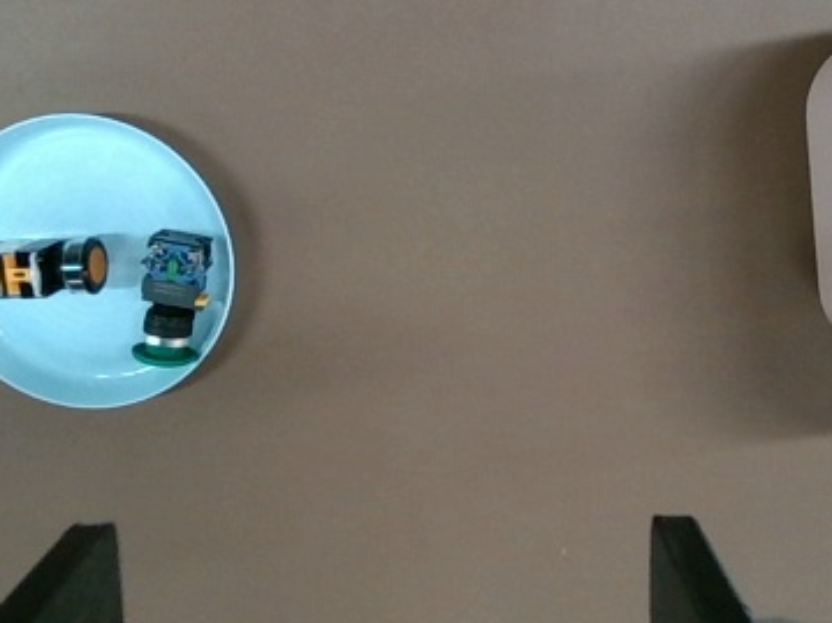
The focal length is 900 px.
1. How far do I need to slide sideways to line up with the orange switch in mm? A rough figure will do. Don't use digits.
Two hundred twenty-seven millimetres to the left
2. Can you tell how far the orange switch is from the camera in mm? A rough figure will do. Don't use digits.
Five hundred twenty millimetres
